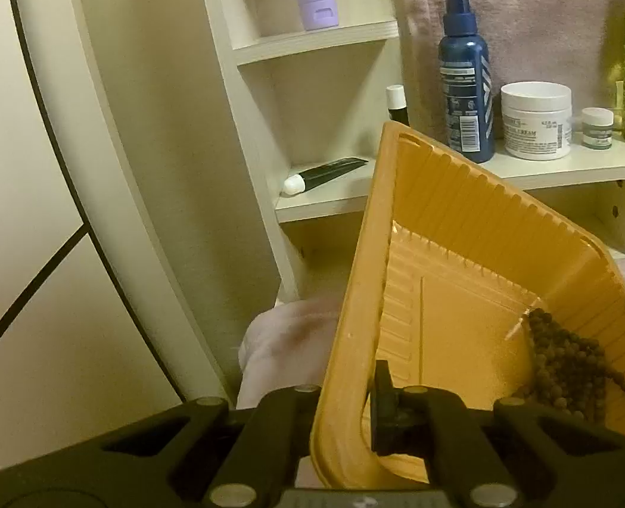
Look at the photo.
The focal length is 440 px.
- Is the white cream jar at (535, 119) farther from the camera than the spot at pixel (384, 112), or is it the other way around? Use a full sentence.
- Comparing the white cream jar at (535, 119) with the spot at pixel (384, 112), the object at greater depth is the spot at pixel (384, 112).
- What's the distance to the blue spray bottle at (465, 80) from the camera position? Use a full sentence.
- The distance between the camera and the blue spray bottle at (465, 80) comes out to 31.8 centimeters.
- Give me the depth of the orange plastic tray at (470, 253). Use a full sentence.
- The distance between the camera and the orange plastic tray at (470, 253) comes out to 31.3 centimeters.
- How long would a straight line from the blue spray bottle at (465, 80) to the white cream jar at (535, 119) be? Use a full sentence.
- Going straight from the blue spray bottle at (465, 80) to the white cream jar at (535, 119) covers 6.7 centimeters.
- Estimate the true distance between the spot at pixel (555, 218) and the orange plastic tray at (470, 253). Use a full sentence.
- The distance separating the spot at pixel (555, 218) and the orange plastic tray at (470, 253) is roughly 7.0 centimeters.
